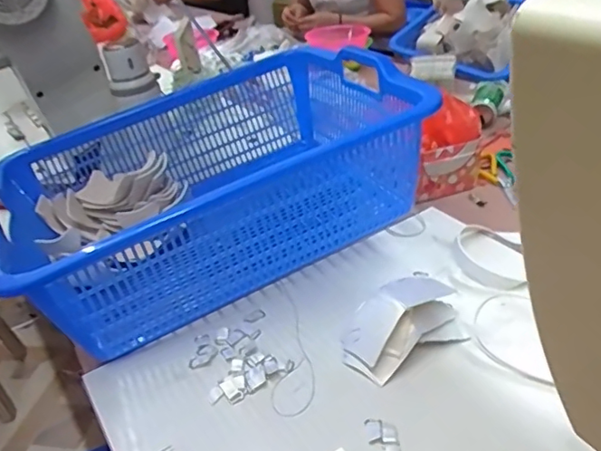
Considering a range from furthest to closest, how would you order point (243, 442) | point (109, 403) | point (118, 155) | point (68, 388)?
point (68, 388) > point (118, 155) > point (109, 403) > point (243, 442)

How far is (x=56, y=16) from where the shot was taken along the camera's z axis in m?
0.821

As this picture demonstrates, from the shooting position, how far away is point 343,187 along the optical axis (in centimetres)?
65.1

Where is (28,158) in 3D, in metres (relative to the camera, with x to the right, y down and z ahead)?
(-0.384, -0.095, 0.785)

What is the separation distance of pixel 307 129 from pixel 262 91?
0.332 feet

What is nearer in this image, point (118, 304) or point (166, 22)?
point (118, 304)

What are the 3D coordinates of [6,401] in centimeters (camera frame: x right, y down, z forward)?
(-79.3, 47.5, 150.1)

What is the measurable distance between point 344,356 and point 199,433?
0.552 ft

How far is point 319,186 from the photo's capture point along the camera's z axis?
63.0cm

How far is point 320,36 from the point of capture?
164.7 centimetres

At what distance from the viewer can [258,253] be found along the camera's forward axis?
633mm

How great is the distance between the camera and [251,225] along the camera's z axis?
61.2 cm

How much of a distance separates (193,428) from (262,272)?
0.634 ft

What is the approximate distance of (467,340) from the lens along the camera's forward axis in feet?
1.984

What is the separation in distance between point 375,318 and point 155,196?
0.368 metres

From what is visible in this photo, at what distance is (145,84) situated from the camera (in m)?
0.959

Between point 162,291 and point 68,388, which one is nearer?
point 162,291

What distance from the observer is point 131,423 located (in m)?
0.563

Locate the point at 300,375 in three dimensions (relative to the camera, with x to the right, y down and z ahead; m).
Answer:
(0.000, 0.159, 0.589)

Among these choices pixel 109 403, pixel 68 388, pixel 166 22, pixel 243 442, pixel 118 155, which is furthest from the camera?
pixel 166 22

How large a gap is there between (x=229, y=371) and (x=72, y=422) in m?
1.051

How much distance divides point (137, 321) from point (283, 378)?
17.1 cm

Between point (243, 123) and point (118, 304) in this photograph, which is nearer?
point (118, 304)
